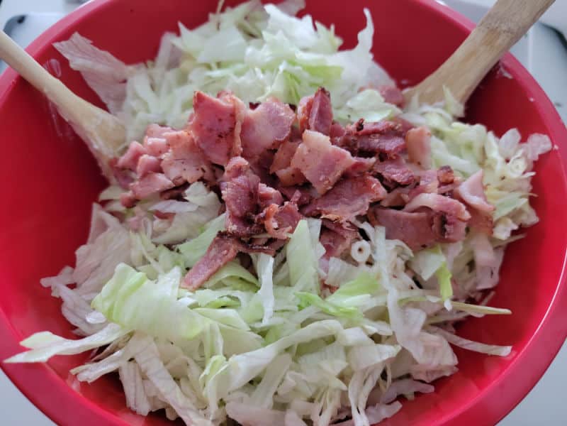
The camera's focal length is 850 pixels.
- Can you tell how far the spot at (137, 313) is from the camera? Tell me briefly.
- The camera depth at the spot at (137, 313) is 34.8 cm.
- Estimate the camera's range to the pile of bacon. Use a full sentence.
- The distance between the lens and the pile of bacon is 38.6 cm.
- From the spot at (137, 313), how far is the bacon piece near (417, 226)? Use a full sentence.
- Measured point to point, the spot at (137, 313) and the bacon piece near (417, 226) are 13.1 cm apart.
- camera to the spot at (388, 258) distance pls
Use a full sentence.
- Measured from the camera, the spot at (388, 258) is 37.8 cm away.
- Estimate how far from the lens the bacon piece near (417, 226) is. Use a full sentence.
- The camera's distance to the bacon piece near (417, 226) comes out to 38.4 cm.
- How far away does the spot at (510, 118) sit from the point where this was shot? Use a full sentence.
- Relative to the camera, the spot at (510, 118) sits at a depth of 42.6 cm.
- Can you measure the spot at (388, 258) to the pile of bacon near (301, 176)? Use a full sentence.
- The spot at (388, 258) and the pile of bacon near (301, 176) are 5.4 cm apart.
